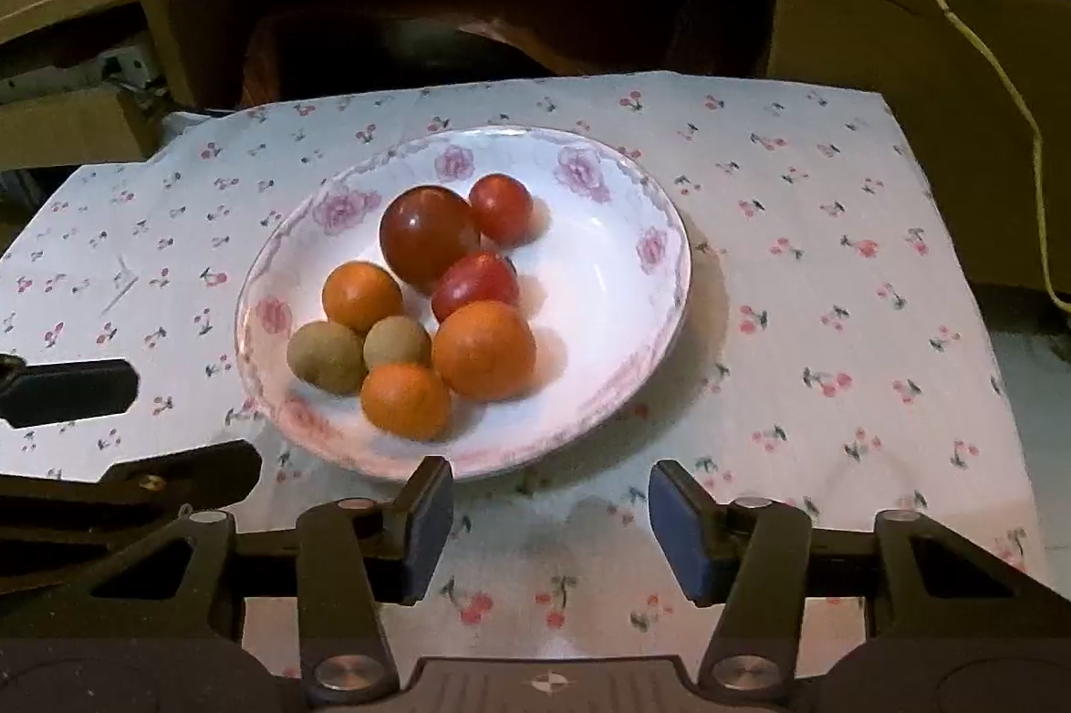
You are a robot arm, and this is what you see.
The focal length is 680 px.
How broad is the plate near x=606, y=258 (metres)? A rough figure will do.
0.18 metres.
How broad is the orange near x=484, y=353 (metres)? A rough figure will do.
0.04 metres.
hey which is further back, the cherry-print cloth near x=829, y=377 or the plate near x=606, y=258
The plate.
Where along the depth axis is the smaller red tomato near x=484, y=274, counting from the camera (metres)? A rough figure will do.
0.25 metres.
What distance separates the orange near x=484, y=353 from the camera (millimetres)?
228 millimetres.
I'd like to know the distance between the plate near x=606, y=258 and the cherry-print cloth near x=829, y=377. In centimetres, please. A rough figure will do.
10 centimetres.
